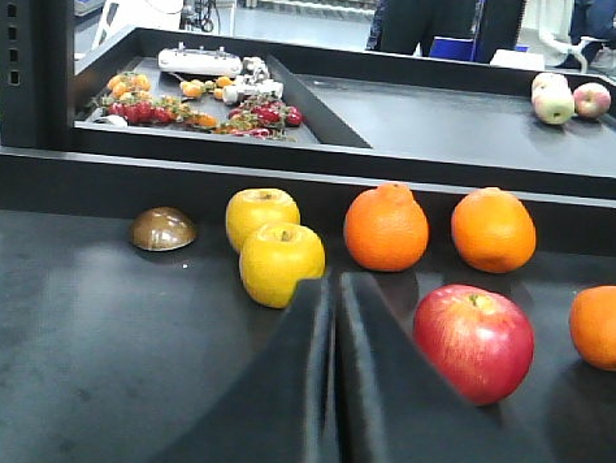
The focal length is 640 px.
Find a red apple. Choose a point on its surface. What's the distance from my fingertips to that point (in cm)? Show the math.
Where the fingertips would meet: at (340, 318), depth: about 12.0 cm
Red apple: at (593, 100), depth: about 143.7 cm
Ahead = object depth - fingertip depth = 143.7 - 12.0 = 131.7 cm
Right of the fingertips: about 56.5 cm
Down from the fingertips: about -15.9 cm
Total distance = sqrt(ahead^2 + right^2 + down^2) = sqrt(131.7^2 + 56.5^2 + (-15.9)^2) = 144.2 cm
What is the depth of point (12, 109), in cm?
74.1
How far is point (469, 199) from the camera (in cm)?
74.4
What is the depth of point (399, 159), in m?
0.876
